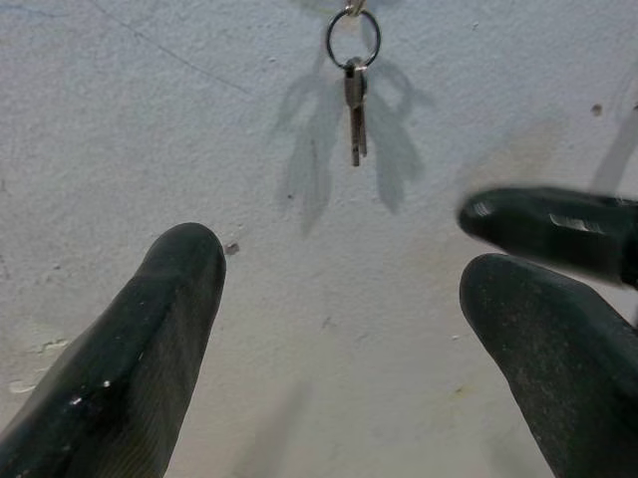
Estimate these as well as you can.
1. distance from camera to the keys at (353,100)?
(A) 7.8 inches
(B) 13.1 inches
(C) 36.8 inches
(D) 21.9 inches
A
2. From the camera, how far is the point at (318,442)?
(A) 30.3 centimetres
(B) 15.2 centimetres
A
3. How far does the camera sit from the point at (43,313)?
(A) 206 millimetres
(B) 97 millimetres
A
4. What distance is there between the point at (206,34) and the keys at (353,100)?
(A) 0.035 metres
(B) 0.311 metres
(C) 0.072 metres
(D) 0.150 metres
C
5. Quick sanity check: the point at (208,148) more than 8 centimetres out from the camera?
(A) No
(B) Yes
B
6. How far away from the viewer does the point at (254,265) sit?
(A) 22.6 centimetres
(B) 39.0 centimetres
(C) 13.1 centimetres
A
